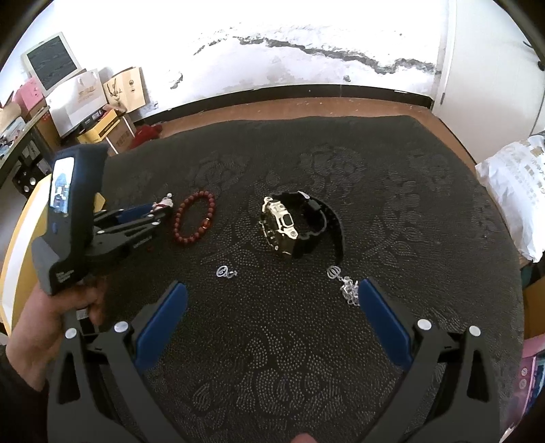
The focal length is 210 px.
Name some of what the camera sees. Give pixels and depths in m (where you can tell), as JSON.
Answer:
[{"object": "silver chain", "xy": [346, 285]}, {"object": "small silver charm", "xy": [225, 272], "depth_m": 0.195}, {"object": "white bag", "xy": [514, 191]}]

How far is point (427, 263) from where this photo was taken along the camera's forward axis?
17.1 centimetres

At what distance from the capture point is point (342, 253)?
0.192 metres

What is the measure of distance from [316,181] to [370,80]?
4.719 feet

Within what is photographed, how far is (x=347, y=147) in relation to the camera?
10.97 inches

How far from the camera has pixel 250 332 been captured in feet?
0.534

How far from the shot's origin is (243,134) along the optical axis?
0.324 meters

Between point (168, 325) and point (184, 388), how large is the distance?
0.388 feet

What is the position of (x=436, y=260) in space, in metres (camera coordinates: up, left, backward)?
(-0.039, -0.175, -0.171)

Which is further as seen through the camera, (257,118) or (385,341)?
(257,118)

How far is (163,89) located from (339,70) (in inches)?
50.12

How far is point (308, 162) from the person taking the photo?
10.52 inches

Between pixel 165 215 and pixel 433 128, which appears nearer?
pixel 165 215

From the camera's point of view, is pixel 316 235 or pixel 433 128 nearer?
pixel 316 235

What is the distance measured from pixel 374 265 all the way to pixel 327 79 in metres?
1.440

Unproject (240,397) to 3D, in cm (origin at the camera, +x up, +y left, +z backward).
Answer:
(-14.7, 2.7, -12.9)

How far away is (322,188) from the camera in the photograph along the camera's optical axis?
9.45 inches

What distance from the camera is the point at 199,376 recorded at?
0.463 feet
